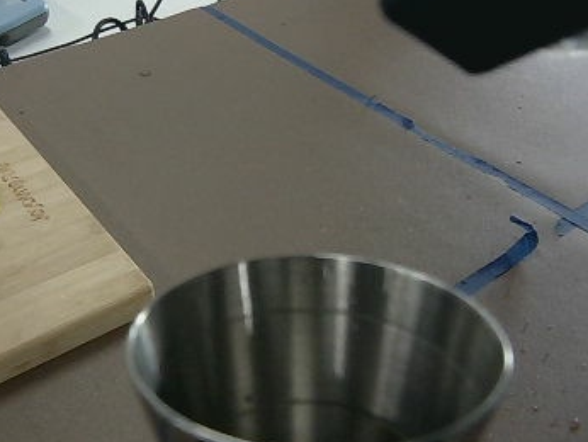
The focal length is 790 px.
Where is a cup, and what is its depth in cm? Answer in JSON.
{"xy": [318, 390], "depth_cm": 13.5}
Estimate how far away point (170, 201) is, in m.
0.491
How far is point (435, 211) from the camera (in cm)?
47.8
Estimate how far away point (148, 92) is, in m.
0.607
